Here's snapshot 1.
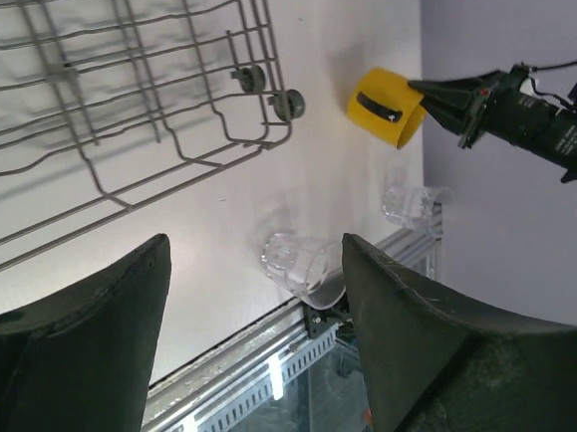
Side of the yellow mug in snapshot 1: right.
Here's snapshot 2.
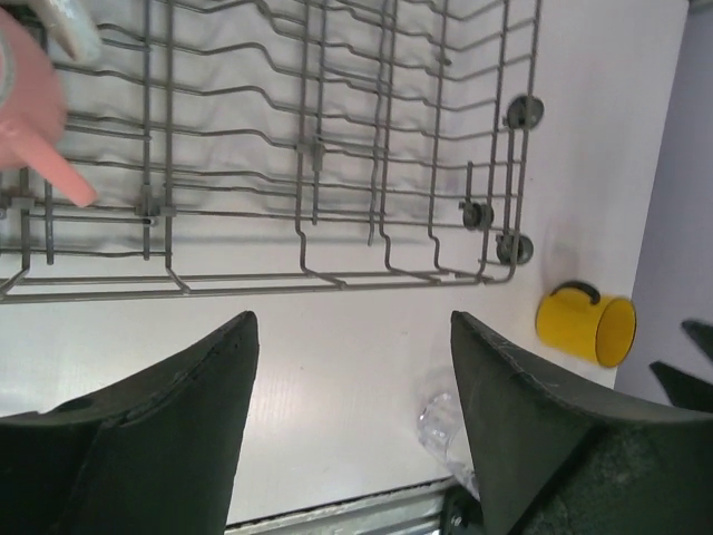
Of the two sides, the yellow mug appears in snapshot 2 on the right.
